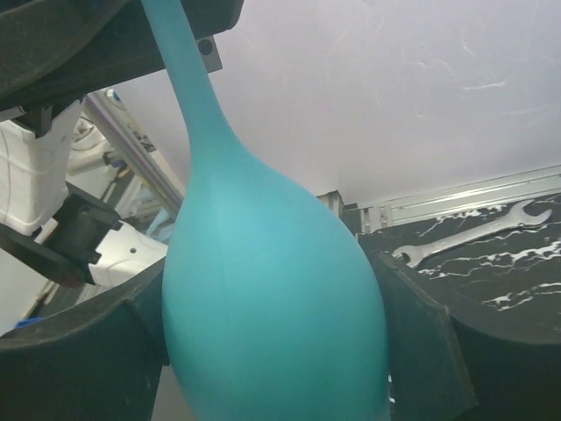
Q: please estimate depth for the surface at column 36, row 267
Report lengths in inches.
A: It's 16.0 inches away.
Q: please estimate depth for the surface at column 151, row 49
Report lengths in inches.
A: It's 5.6 inches away.
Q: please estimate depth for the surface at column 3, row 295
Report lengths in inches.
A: It's 79.7 inches away.
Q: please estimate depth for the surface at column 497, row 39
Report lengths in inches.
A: It's 19.8 inches away.
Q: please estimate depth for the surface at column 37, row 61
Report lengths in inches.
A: It's 4.6 inches away.
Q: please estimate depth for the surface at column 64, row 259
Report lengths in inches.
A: It's 15.8 inches away.
